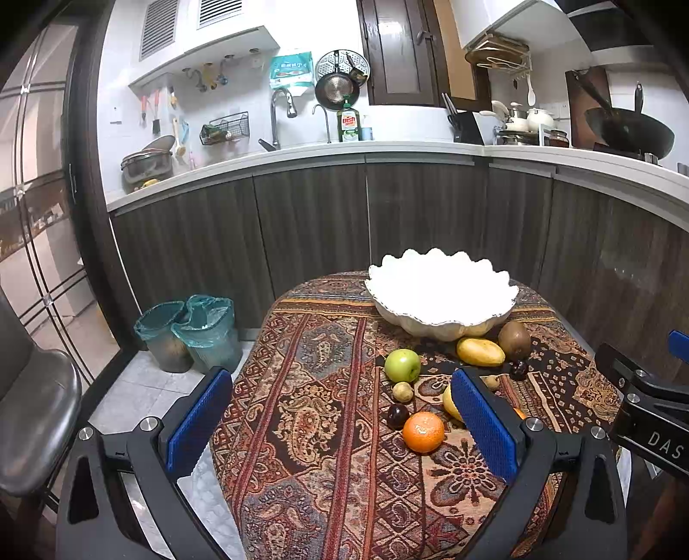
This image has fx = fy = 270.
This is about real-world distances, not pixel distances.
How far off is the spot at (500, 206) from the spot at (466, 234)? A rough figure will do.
0.20 m.
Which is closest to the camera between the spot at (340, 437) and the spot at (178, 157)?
The spot at (340, 437).
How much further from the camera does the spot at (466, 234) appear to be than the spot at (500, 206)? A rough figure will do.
0.18 m.
